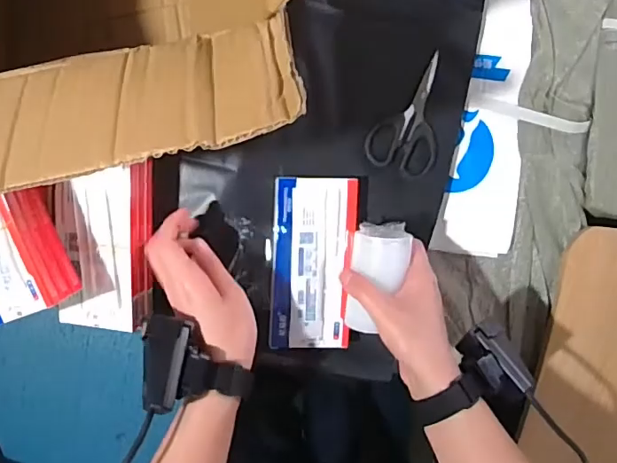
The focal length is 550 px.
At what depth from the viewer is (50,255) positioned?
0.407 meters

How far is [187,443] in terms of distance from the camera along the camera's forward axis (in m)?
0.399

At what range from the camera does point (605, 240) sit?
498 mm

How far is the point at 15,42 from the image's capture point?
0.415 metres

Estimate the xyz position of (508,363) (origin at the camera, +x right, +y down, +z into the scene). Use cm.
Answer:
(16.2, 11.4, 41.6)

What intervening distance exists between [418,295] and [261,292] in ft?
0.450

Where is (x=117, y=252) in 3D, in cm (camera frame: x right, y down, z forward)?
(-15.8, 2.2, 43.8)

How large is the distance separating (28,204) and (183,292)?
0.146 m

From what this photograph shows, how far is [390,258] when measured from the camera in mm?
455

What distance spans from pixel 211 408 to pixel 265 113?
0.259m

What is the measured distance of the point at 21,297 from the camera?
38.4 cm

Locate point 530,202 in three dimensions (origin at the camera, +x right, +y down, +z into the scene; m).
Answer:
(0.221, -0.019, 0.514)

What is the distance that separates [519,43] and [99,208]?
42.0 cm

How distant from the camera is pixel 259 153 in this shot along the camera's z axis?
1.578 ft

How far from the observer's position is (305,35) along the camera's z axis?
0.473 meters

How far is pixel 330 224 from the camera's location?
481 mm
